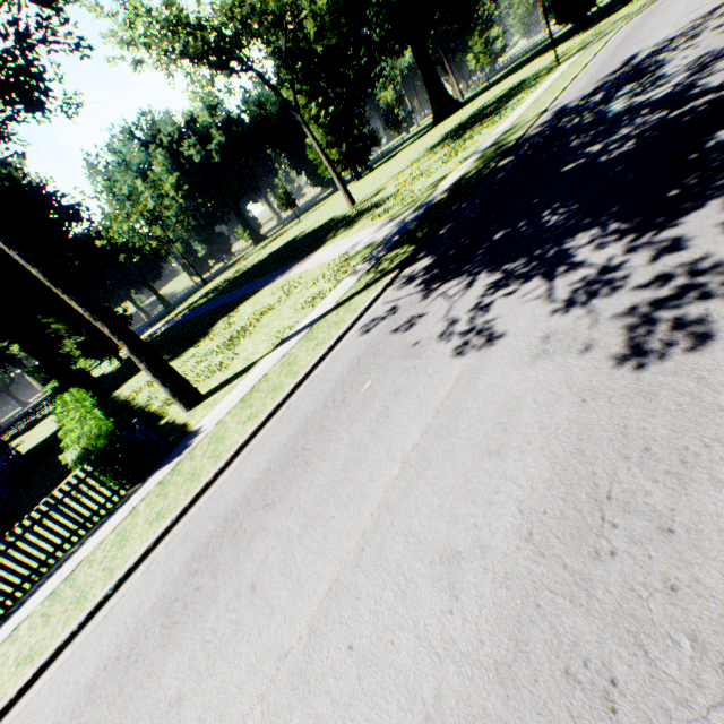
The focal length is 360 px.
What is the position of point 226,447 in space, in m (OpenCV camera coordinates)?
(-3.05, 1.93, 8.17)

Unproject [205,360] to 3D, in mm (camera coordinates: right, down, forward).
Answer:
(-7297, -79, 16859)

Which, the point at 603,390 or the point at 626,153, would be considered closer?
the point at 603,390

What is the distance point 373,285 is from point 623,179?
656cm

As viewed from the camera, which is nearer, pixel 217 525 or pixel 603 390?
pixel 603 390

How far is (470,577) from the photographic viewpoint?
131 inches

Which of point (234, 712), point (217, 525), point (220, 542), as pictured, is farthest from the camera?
point (217, 525)

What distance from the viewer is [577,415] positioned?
4027 millimetres

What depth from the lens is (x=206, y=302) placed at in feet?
133

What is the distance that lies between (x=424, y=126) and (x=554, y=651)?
94.9m

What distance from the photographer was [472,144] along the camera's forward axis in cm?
2314

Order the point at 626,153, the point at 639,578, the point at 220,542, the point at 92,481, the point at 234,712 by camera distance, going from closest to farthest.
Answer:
the point at 639,578, the point at 234,712, the point at 220,542, the point at 626,153, the point at 92,481

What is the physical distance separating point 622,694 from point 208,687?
13.1 ft

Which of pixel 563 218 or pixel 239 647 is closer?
pixel 239 647

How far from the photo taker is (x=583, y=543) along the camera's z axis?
3.05 metres

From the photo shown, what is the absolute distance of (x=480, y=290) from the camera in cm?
752

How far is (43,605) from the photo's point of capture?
7.20 metres

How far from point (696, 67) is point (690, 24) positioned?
8.36 meters

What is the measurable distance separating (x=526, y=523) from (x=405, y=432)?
220 centimetres

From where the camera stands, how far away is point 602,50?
2355 cm

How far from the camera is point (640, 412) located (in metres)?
3.66

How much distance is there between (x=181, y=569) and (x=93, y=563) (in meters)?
3.12

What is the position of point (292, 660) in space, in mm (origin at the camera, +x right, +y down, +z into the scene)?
(-705, 3020, 3668)
